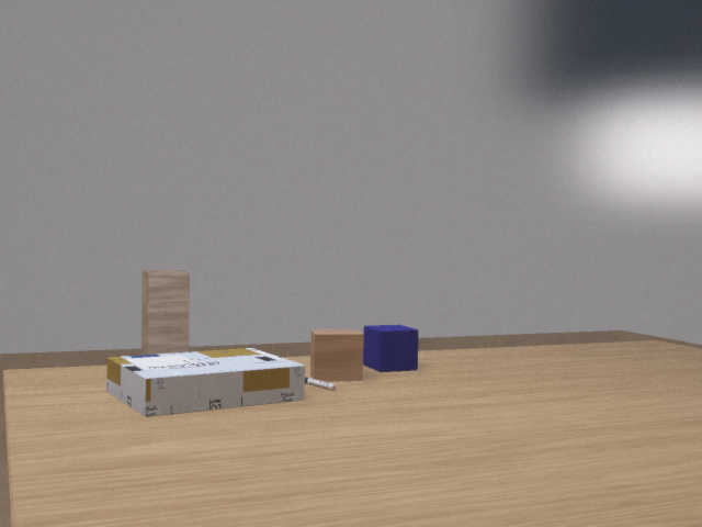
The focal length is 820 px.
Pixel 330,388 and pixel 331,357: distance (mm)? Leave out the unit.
67
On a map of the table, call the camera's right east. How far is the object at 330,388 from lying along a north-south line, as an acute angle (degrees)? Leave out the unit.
40
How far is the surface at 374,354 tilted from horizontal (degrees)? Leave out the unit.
90
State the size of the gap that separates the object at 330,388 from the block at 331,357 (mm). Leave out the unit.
12
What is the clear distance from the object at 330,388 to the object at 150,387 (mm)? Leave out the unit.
42
